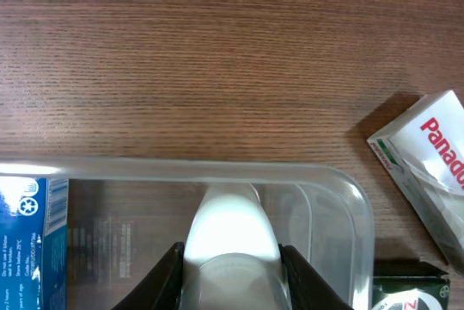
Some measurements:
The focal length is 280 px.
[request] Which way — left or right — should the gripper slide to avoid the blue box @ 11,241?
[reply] Right.
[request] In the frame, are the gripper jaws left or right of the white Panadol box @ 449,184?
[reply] Left.
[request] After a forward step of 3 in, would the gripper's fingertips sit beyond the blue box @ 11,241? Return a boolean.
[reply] True
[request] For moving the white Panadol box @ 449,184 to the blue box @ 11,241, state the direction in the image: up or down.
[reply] Down.
